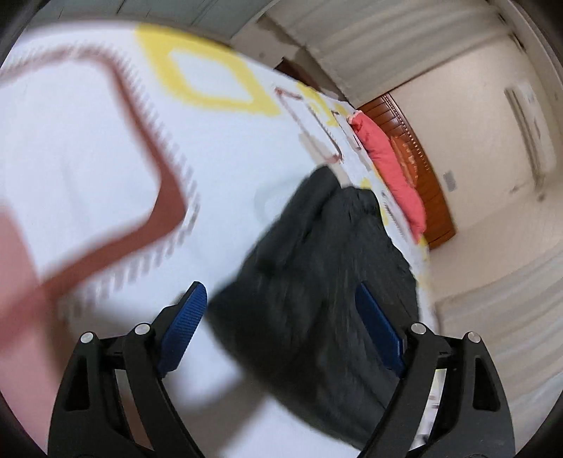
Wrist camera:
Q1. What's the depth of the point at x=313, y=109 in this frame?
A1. Approx. 59.9 centimetres.

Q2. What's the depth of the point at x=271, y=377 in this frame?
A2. Approx. 14.0 centimetres.

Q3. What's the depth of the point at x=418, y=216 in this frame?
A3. Approx. 114.7 centimetres.

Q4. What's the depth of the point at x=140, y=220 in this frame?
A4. Approx. 11.9 centimetres.

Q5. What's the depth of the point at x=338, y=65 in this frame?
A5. Approx. 128.7 centimetres.

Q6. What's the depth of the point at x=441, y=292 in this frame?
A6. Approx. 110.4 centimetres.

